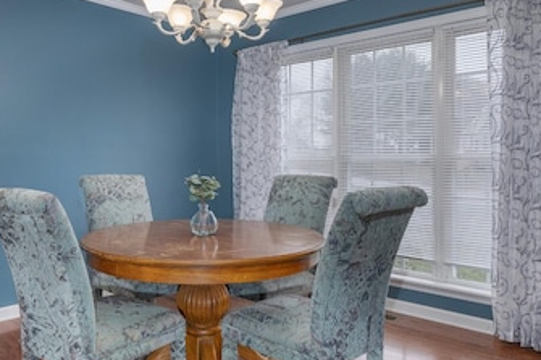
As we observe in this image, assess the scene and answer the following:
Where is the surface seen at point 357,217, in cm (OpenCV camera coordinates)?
(28, 13, 172)

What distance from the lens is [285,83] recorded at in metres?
4.46

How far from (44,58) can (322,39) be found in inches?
89.8

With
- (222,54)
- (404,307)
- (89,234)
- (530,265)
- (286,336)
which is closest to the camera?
(286,336)

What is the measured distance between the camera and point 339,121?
4158 millimetres

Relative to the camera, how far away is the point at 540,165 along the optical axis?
318 cm

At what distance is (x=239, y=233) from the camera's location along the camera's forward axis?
8.33ft

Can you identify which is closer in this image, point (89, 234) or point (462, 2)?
point (89, 234)

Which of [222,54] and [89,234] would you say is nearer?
[89,234]

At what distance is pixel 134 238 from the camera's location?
90.8 inches

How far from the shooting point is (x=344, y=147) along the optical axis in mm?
4128

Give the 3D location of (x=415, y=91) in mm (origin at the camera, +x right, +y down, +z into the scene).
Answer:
(1039, -658, 3791)

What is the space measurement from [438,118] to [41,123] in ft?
9.61

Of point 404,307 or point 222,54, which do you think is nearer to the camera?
point 404,307

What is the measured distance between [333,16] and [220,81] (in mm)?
1282

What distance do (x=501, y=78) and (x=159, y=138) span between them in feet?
8.77

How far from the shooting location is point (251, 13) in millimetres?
2270

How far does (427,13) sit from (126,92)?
2.42m

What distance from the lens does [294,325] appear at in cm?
202

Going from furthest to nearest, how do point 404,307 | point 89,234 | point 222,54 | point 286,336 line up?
1. point 222,54
2. point 404,307
3. point 89,234
4. point 286,336

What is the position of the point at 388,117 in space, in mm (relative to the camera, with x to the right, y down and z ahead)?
(877, -488, 3929)

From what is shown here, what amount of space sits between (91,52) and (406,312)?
10.5 feet

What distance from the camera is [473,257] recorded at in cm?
361
